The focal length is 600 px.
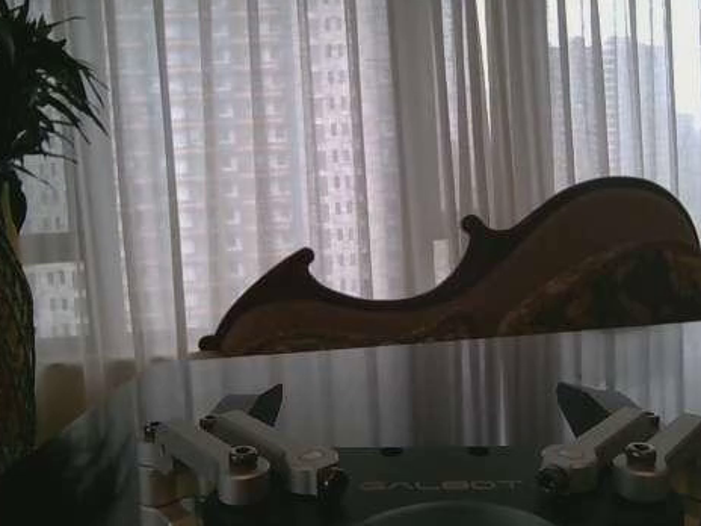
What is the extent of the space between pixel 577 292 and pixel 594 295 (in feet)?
0.155

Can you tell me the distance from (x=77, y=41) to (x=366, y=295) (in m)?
1.527

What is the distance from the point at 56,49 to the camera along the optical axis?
172.1cm

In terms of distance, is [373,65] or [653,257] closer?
[653,257]

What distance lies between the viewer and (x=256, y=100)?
2.436 m

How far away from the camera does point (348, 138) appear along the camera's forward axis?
2464 millimetres

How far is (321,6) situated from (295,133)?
0.532 metres

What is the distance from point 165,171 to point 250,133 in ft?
1.210

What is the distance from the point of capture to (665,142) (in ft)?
8.393

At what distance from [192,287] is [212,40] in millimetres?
1001

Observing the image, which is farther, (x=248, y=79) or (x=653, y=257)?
(x=248, y=79)

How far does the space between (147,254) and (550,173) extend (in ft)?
5.669

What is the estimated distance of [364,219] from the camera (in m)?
2.480

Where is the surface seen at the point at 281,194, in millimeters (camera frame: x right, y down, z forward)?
(-278, -282, 2458)

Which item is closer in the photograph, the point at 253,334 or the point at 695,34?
the point at 253,334

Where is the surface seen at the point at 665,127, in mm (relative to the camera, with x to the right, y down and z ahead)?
(1406, -605, 2555)

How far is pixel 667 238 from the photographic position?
1.723 m

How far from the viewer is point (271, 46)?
243.1 cm

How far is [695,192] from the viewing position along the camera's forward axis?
256.7 centimetres

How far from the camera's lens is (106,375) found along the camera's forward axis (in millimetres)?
2466

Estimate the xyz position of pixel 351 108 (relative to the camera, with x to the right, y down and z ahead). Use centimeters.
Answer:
(0.5, -64.0, 245.8)
